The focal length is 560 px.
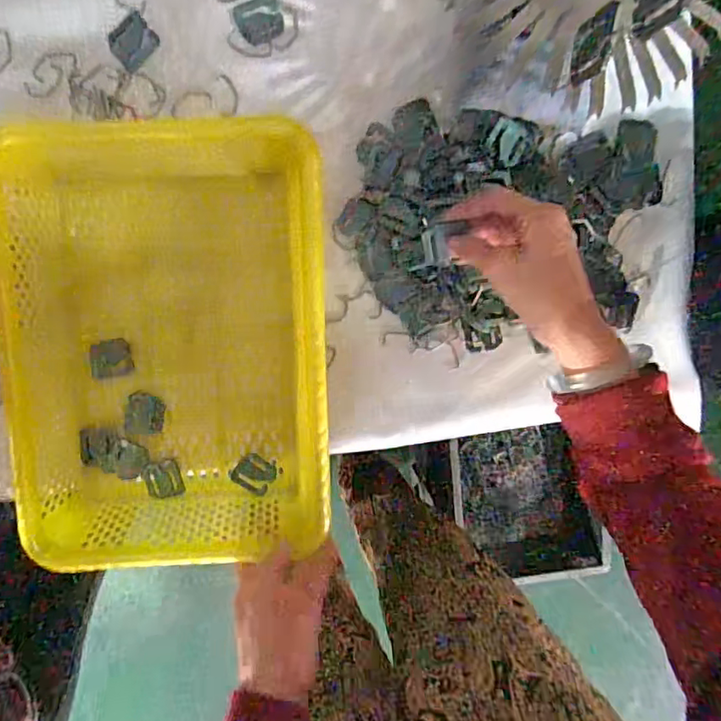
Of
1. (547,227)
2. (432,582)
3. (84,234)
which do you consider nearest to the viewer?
(547,227)

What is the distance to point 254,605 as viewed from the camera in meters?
0.430

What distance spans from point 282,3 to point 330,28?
0.045m

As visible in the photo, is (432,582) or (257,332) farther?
(432,582)

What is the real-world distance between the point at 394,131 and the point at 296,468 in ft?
1.055

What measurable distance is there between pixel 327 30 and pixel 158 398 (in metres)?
0.364

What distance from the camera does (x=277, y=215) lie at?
0.494 m

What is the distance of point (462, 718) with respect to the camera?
0.509 m

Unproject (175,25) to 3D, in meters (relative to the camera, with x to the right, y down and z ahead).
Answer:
(-0.161, -0.288, 0.465)

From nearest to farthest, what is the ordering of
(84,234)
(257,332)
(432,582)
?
(84,234)
(257,332)
(432,582)

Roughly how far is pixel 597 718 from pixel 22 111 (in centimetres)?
70.4

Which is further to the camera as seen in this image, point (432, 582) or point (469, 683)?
point (432, 582)

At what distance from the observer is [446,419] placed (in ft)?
1.834

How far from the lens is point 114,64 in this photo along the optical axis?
18.19 inches

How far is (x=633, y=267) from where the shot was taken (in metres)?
0.560

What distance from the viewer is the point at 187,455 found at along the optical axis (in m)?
0.523

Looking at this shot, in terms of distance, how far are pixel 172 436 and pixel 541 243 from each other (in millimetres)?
363

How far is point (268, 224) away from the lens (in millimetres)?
498

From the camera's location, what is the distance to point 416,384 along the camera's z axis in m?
0.551

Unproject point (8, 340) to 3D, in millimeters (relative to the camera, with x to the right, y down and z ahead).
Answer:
(-280, -16, 413)

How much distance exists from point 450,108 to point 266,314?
0.246 m

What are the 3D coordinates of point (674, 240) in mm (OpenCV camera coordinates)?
(290, -112, 555)
